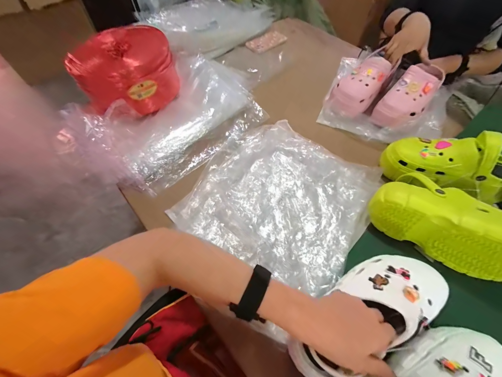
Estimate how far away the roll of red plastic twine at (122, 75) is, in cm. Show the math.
Endpoints: (66, 69), (176, 70)
Actual size ~ 29.8 cm
Size in pixels = sqrt((176 - 66)**2 + (70 - 69)**2) = 110 px
Focal length ~ 220 px
Depth = focal length * actual size / size in pixels = 220 * 29.8 / 110 = 59.6 cm
